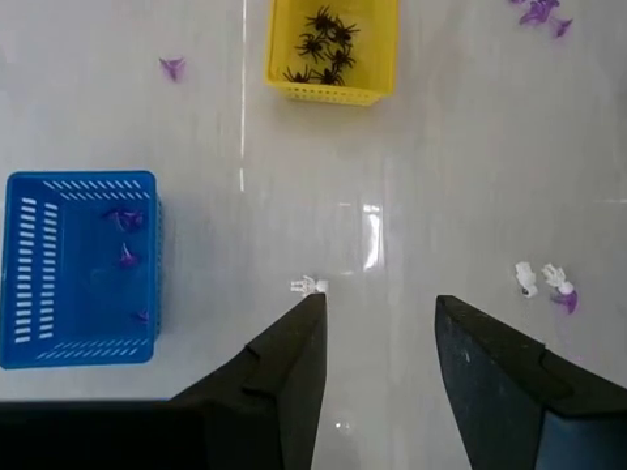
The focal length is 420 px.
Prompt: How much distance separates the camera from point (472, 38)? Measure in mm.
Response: around 433 millimetres

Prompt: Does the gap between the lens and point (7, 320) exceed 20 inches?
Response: nope

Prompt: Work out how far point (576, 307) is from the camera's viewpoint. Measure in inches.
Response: around 16 inches

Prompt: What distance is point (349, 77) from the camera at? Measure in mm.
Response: around 419 millimetres

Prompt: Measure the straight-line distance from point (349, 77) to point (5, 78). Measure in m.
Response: around 0.32 metres

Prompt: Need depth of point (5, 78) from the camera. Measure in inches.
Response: around 16 inches

